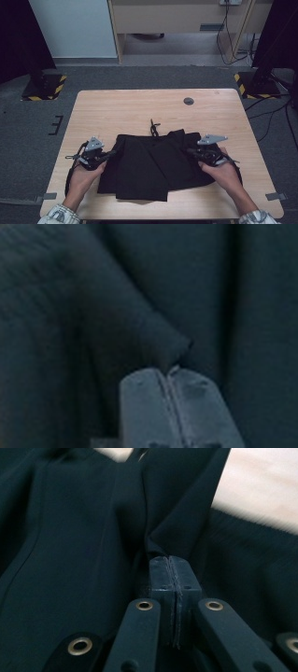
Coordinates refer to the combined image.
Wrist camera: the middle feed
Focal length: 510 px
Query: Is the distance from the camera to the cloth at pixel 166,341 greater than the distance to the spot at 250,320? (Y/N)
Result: N.
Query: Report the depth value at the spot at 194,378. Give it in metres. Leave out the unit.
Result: 0.109
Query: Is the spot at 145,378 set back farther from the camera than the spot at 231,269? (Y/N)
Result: N.
